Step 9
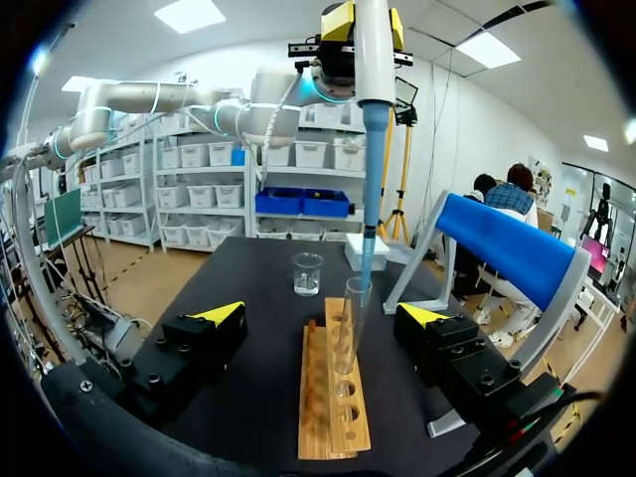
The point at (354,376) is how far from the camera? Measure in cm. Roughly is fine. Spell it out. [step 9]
nineteen centimetres
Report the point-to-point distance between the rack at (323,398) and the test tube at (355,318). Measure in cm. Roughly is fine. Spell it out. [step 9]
sixteen centimetres
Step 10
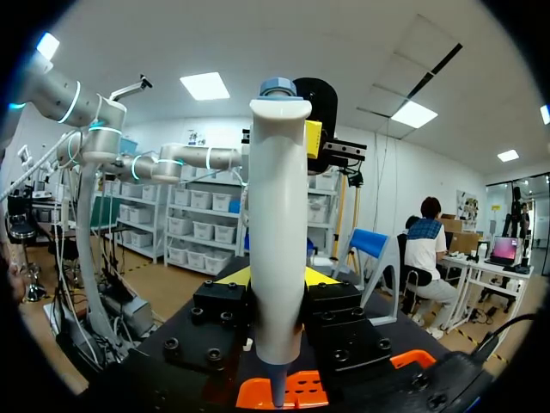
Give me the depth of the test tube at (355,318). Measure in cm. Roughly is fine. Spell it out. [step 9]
sixteen centimetres
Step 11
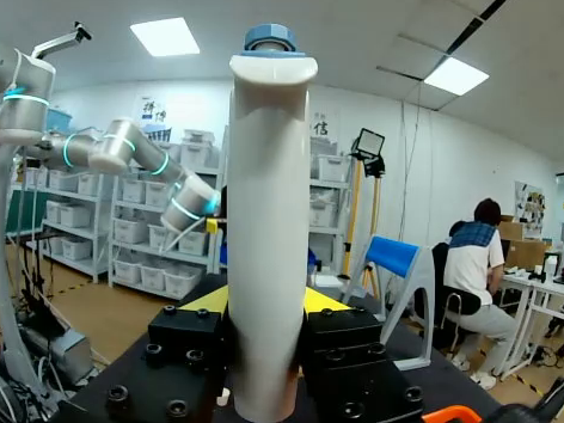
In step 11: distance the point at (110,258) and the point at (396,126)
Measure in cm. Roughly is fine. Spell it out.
three hundred sixty-six centimetres
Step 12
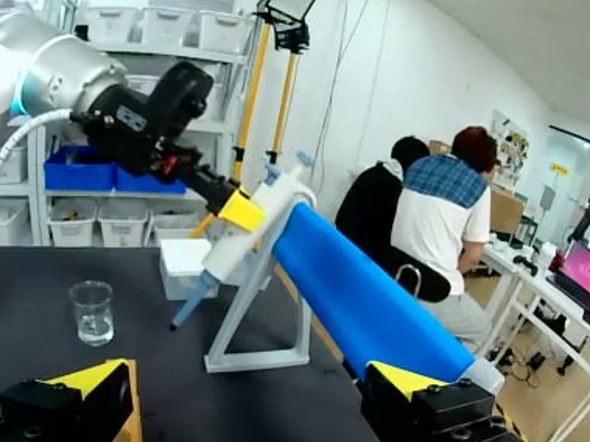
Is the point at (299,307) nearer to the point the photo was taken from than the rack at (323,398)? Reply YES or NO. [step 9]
NO
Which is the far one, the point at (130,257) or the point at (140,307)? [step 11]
the point at (130,257)
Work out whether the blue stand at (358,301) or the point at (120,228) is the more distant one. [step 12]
the point at (120,228)
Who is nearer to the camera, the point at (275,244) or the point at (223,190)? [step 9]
the point at (275,244)
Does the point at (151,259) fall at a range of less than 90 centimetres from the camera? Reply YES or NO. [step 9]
NO
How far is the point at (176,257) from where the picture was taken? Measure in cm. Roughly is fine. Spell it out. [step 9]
one hundred ninety-three centimetres
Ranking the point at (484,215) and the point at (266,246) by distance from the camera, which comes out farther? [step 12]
the point at (484,215)
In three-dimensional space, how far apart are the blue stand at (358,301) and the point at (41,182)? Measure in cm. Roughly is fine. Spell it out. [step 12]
one hundred ninety-four centimetres
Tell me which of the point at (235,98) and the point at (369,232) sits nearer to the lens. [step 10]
the point at (369,232)
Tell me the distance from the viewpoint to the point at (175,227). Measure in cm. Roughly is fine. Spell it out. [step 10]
two hundred twenty-seven centimetres
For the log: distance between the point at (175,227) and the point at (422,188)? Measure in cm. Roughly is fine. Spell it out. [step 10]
four hundred thirty centimetres
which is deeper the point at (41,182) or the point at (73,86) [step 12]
the point at (41,182)
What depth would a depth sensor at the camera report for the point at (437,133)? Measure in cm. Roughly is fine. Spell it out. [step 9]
two hundred sixteen centimetres
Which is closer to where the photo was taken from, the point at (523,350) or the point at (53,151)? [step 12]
the point at (53,151)
